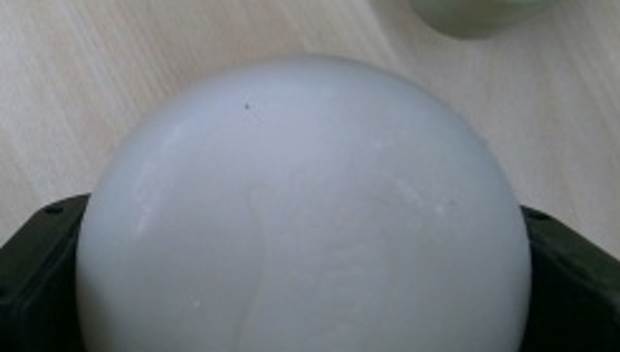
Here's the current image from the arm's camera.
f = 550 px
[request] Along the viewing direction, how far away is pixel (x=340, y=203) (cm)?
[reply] Approximately 6.9 cm
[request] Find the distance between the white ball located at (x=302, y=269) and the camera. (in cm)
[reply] Approximately 6.9 cm
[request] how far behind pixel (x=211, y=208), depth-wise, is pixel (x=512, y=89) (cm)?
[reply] Approximately 10.6 cm
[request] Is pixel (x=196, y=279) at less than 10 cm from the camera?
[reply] Yes
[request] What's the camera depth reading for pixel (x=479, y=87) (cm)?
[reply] Approximately 17.2 cm
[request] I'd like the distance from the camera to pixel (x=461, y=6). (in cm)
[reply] Approximately 15.0 cm
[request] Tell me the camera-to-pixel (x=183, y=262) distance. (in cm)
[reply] Approximately 6.8 cm
